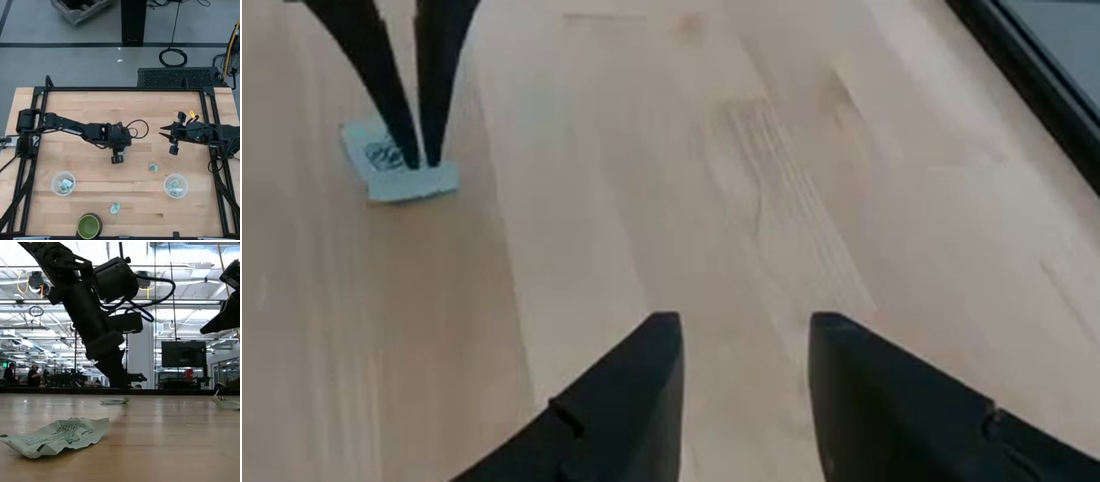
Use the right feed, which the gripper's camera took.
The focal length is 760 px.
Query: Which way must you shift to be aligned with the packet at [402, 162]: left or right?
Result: Left.
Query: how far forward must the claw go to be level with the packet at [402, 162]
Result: About 0.183 m along the axis.
